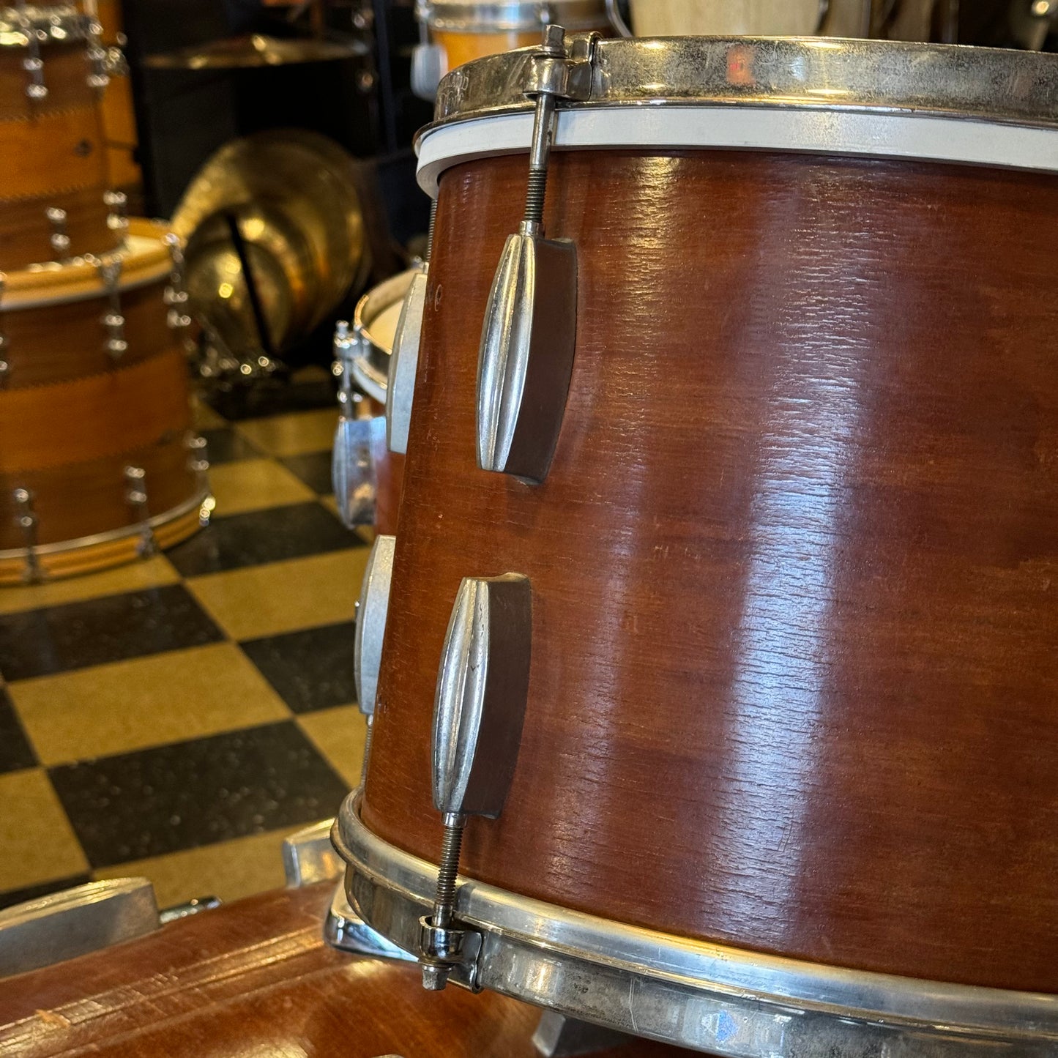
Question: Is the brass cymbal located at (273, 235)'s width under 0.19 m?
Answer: no

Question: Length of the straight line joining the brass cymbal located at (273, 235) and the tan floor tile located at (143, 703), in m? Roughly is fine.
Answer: 1.3 m

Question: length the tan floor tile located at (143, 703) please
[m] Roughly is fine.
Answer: 0.3 m

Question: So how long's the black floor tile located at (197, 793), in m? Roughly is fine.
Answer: 0.3 m

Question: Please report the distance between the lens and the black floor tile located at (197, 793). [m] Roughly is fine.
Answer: 2.1 m

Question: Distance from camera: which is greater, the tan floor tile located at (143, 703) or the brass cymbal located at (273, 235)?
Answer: the brass cymbal

